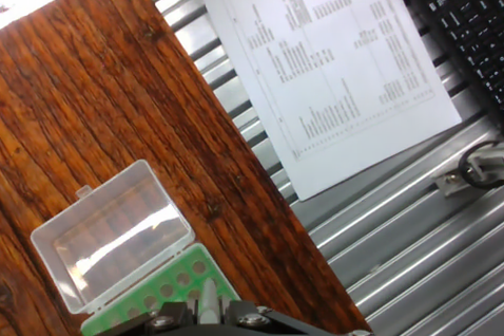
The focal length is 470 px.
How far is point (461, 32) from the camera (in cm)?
54.8
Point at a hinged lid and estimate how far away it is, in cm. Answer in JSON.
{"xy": [110, 239], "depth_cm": 51.5}
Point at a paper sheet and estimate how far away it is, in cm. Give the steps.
Pixel: (325, 49)
Endpoints: (250, 97), (409, 17)
Apparent size = √((409 − 250)² + (97 − 17)²) = 178 px
Physical size ≈ 21.0 cm
Distance from the camera = focal length × physical size / apparent size = 470 × 21.0 / 178 = 55.4 cm
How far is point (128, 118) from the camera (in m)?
0.535
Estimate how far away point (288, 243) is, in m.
0.543
